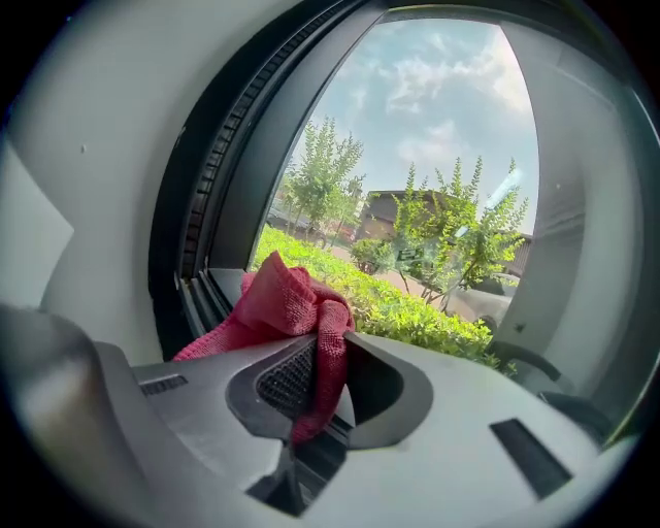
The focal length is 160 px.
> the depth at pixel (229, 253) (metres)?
That's 0.178 metres.
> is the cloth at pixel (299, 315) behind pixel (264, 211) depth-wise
no
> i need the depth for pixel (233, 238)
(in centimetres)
17.6 centimetres or so.
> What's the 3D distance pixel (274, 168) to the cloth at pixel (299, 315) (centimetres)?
It's about 18.3 centimetres.
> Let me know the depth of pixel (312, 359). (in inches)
It's about 3.5 inches away.
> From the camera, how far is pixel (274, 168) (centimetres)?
Depth: 17.8 centimetres.
